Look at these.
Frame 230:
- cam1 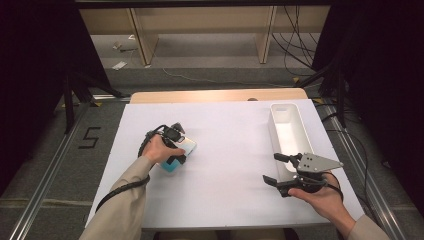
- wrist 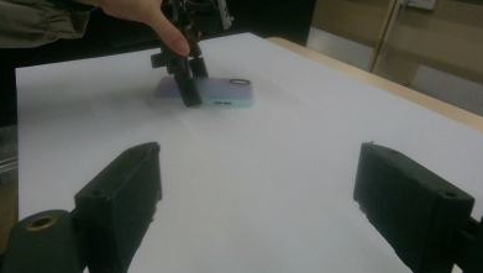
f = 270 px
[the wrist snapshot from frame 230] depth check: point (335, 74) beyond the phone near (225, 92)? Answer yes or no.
yes

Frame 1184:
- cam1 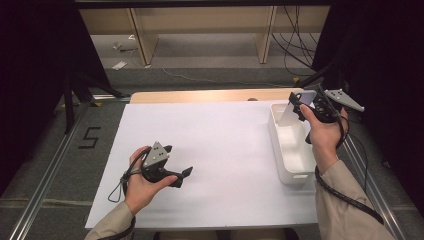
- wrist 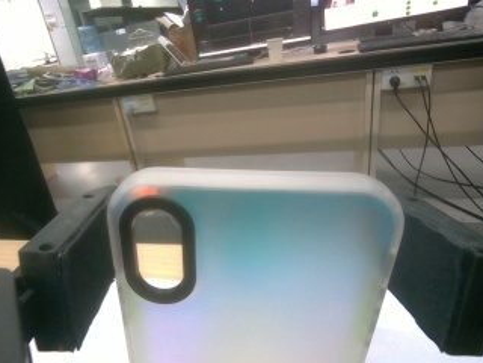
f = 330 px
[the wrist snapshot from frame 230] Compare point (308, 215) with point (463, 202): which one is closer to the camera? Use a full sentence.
Of point (308, 215) and point (463, 202), the lower depth value goes to point (463, 202).

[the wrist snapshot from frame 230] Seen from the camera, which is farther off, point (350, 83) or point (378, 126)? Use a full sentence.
Of point (350, 83) and point (378, 126), the camera is farther from point (350, 83).

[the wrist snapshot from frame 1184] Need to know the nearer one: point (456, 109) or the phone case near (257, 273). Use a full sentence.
Comparing point (456, 109) and the phone case near (257, 273), the smaller distance from the camera belongs to the phone case near (257, 273).

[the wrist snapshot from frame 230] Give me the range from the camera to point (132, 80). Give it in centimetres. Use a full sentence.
Point (132, 80) lies at roughly 43.7 cm from the camera.

